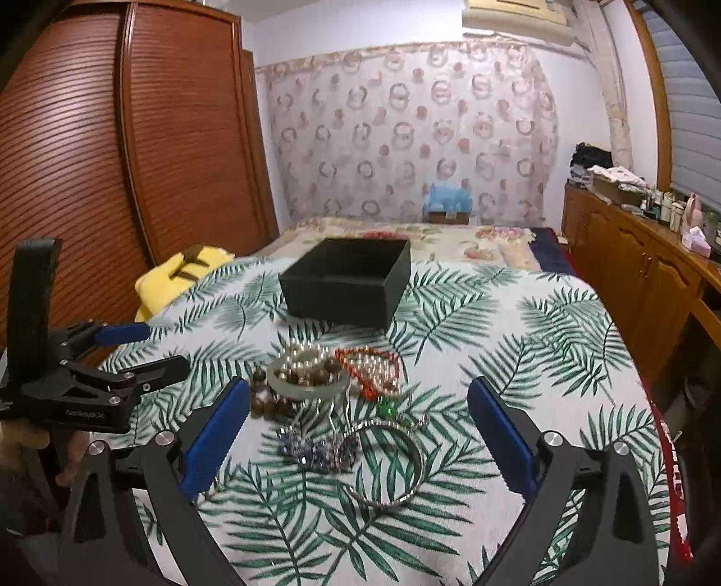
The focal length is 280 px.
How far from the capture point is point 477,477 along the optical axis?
0.15 m

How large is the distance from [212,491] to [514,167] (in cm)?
228.4

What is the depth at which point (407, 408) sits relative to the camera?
21.0 centimetres

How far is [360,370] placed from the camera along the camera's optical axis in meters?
0.24

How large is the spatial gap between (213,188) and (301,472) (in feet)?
4.08

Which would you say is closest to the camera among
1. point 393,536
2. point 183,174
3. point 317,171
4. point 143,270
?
point 393,536

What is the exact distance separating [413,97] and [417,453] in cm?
220.9

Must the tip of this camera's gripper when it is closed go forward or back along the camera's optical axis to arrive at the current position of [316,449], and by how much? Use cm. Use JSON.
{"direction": "forward", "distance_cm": 4.3}

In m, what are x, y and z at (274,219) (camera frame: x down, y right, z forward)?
(-0.766, -0.771, 2.358)

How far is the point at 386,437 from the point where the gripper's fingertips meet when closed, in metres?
0.09

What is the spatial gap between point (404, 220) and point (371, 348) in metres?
2.06

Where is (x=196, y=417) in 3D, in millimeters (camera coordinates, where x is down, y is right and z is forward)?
(39, -56, 78)

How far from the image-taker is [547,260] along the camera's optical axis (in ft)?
3.21

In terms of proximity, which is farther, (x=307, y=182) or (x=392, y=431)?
(x=307, y=182)

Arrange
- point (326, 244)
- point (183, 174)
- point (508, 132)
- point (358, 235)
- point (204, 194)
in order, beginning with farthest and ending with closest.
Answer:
point (508, 132)
point (358, 235)
point (204, 194)
point (183, 174)
point (326, 244)

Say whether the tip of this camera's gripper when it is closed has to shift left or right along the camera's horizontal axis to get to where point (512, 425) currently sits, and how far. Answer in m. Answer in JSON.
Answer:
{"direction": "right", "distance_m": 0.049}

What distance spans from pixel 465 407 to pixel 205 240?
1192 millimetres

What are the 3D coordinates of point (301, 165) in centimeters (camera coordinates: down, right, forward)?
(-117.6, -49.2, 211.5)

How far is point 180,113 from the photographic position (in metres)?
0.74

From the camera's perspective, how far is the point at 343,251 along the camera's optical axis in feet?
1.31

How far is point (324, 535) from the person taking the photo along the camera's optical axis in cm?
12.8

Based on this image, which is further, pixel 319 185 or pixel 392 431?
pixel 319 185

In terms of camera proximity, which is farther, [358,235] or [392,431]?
[358,235]

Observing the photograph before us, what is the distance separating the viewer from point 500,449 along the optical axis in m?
0.08

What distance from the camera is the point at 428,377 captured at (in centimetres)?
23.4

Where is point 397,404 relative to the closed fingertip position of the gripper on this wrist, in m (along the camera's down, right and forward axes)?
(0.045, 0.030, 0.085)

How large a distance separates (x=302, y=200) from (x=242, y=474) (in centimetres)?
240.0
